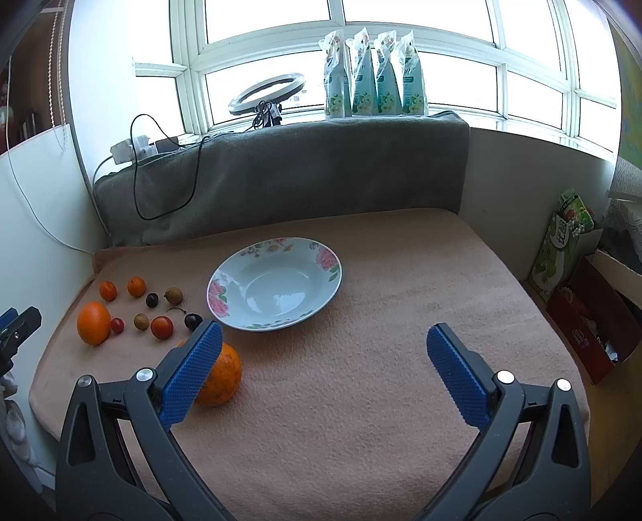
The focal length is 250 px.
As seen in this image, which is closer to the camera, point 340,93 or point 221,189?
point 221,189

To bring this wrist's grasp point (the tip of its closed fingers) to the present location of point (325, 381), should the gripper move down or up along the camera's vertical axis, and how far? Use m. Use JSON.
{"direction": "down", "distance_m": 0.086}

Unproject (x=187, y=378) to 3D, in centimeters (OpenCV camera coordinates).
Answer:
(-4.9, 4.6, 7.2)

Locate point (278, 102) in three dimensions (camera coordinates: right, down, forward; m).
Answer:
(-0.116, -0.395, 0.555)

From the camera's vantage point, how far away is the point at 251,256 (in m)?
0.369

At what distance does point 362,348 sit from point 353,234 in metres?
0.217

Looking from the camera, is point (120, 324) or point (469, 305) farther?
point (120, 324)

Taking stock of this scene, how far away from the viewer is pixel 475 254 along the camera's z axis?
33.8 centimetres

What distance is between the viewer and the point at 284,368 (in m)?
0.230

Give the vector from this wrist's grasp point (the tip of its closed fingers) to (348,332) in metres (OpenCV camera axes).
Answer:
(0.027, 0.050, 0.130)

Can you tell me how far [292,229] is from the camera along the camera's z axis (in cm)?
44.3

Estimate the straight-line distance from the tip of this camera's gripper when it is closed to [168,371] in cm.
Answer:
8.4

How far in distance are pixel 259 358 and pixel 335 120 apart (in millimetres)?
369

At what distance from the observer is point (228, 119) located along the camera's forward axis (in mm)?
1036

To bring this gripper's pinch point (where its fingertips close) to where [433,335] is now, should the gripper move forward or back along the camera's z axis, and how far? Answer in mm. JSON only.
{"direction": "back", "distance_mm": 32}

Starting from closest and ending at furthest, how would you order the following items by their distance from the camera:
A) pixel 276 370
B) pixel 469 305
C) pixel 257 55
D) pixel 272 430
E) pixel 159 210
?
pixel 272 430 → pixel 276 370 → pixel 469 305 → pixel 159 210 → pixel 257 55

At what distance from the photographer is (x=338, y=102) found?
1.596ft

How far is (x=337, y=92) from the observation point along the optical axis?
1.547 feet

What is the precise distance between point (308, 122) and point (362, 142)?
9.5cm

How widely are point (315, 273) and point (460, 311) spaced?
19.4cm

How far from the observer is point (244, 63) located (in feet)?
2.858

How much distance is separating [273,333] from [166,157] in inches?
14.70

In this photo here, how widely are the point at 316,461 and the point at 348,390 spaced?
75mm

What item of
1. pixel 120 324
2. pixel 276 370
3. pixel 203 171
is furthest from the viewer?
pixel 203 171

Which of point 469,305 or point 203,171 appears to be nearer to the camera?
point 469,305

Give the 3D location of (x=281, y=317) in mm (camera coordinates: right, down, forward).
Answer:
(-48, 75, 279)

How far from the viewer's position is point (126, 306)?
33.0 centimetres
